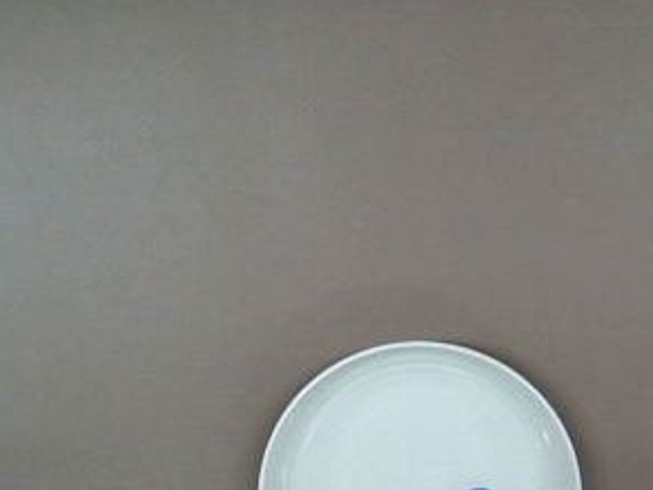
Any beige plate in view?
Yes.
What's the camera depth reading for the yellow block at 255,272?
I can't spot any yellow block.
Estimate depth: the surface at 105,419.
565 mm.
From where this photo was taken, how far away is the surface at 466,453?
525 mm.
